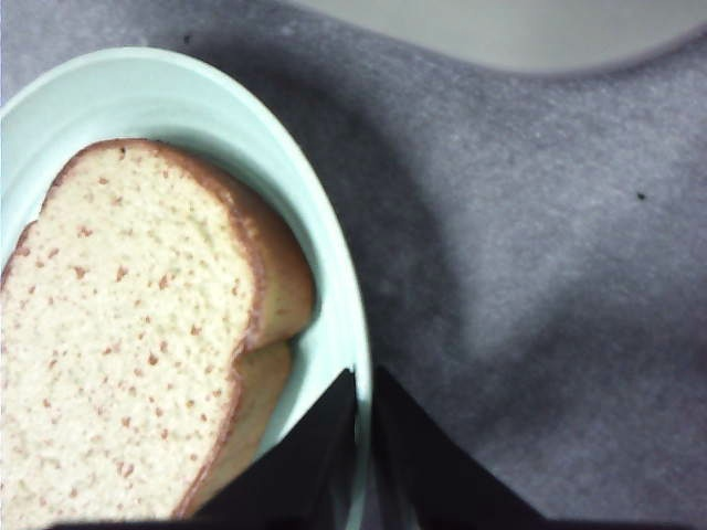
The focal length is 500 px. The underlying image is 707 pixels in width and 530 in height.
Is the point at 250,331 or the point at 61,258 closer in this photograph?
the point at 250,331

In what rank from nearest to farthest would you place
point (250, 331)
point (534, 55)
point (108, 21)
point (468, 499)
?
point (468, 499) → point (534, 55) → point (250, 331) → point (108, 21)

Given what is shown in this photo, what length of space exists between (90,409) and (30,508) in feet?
0.137

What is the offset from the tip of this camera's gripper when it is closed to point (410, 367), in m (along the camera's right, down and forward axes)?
(0.012, -0.001, 0.014)

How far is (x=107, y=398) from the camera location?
14.7cm

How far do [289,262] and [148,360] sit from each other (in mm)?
50

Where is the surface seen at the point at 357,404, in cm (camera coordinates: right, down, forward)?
(-0.1, 3.0, 10.5)

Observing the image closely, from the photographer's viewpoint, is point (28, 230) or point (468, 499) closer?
point (468, 499)

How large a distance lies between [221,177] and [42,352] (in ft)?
0.280

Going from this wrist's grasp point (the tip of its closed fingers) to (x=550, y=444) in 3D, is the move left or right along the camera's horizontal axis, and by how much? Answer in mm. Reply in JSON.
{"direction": "right", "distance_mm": 45}

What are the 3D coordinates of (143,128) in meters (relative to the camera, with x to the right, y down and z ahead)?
(-0.072, -0.044, 0.165)

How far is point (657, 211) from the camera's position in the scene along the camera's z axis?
0.117 metres

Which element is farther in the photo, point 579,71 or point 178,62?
point 178,62

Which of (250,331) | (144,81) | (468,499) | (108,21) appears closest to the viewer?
(468,499)

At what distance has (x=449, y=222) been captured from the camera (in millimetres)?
136

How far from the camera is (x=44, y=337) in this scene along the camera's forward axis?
0.162 metres

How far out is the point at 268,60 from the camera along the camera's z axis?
0.166 m

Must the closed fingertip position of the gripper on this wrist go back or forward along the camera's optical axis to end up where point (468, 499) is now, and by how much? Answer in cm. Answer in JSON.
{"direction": "back", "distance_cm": 5.4}

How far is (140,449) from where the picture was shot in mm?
140

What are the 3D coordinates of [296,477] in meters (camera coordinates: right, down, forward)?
(-0.010, 0.032, 0.075)

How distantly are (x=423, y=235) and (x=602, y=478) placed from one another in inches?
2.88

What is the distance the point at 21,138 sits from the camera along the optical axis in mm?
168

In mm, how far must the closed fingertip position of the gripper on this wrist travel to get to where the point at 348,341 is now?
16

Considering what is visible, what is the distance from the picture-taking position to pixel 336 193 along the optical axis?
151 mm

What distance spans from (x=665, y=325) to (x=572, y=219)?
0.104 ft

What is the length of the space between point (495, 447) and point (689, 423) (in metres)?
0.043

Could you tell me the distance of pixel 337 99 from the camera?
0.154 meters
